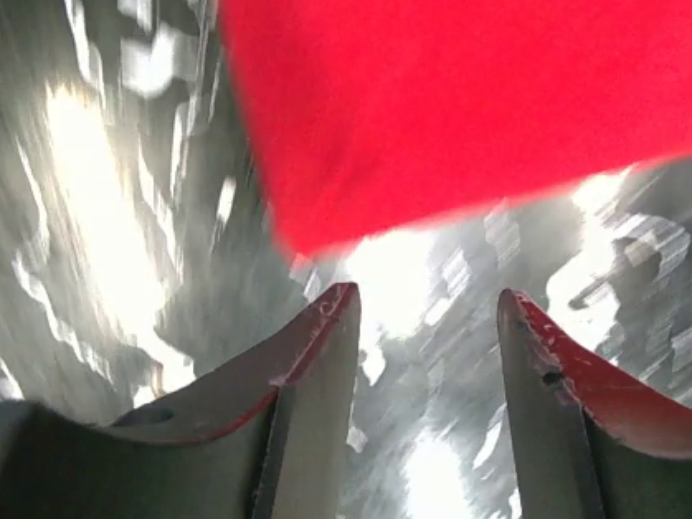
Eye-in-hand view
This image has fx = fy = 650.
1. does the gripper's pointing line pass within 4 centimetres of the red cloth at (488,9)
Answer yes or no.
yes
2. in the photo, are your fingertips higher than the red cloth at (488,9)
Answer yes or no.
no
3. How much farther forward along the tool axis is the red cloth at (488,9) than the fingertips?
about 3.9 inches
